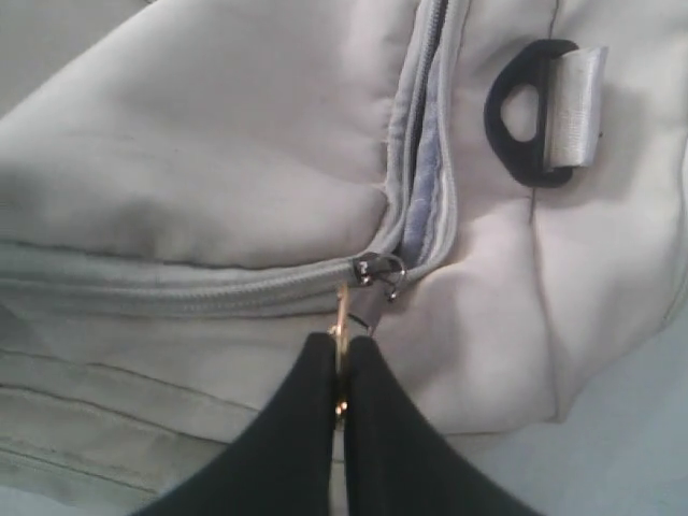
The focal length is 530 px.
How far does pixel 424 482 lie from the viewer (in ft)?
0.22

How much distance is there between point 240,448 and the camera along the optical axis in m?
0.07

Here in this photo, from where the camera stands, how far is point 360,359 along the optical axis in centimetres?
10.3

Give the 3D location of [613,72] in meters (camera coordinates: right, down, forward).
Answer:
(0.076, -0.046, 0.150)

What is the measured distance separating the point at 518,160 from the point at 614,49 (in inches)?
1.75

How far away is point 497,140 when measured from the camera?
5.68 inches

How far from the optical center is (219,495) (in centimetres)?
6.1

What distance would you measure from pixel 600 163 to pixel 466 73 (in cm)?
4.5

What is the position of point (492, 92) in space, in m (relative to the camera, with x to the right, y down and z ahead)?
(0.041, -0.039, 0.147)

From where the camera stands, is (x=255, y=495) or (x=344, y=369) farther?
(x=344, y=369)

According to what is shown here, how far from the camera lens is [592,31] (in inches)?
6.00

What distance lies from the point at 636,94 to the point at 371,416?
12.0 centimetres

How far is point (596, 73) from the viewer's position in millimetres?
134

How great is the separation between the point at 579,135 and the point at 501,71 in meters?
0.03

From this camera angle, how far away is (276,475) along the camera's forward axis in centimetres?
6.7

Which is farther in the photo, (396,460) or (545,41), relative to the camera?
(545,41)
